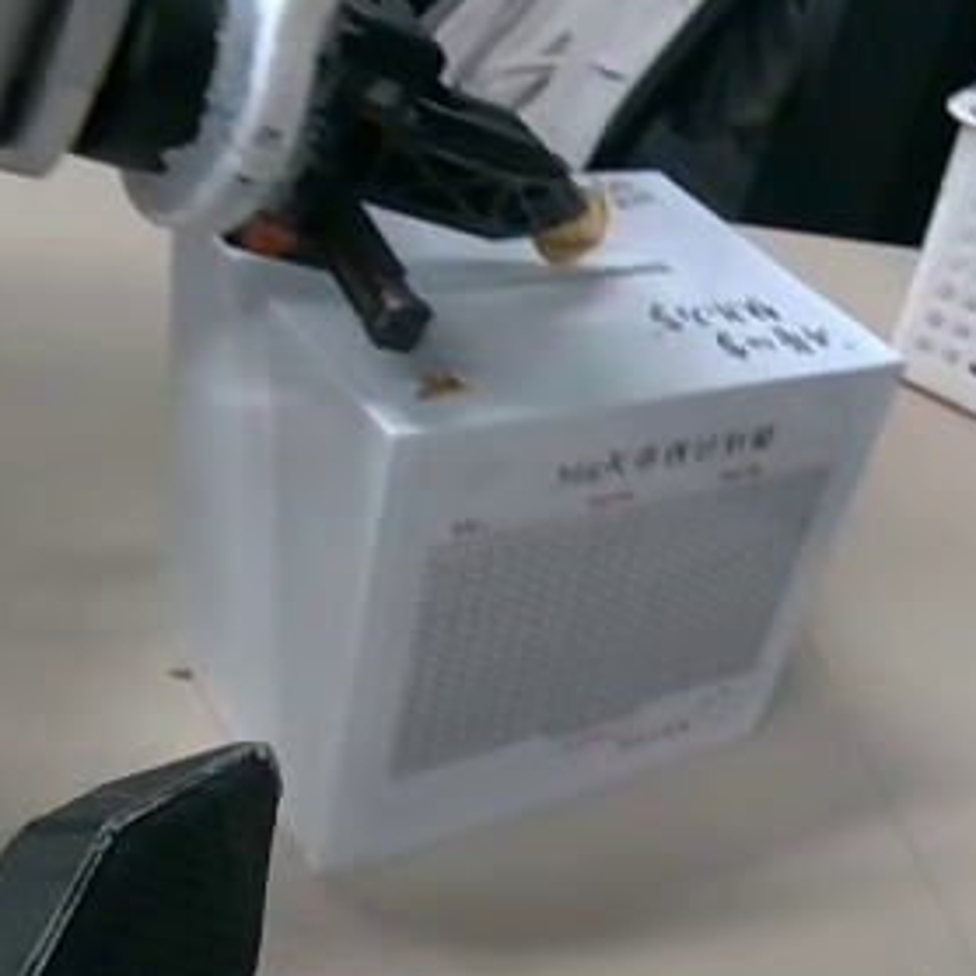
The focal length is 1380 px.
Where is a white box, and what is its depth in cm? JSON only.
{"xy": [491, 571], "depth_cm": 33.0}
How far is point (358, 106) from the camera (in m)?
0.286
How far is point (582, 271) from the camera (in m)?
0.365
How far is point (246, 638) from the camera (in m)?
0.371
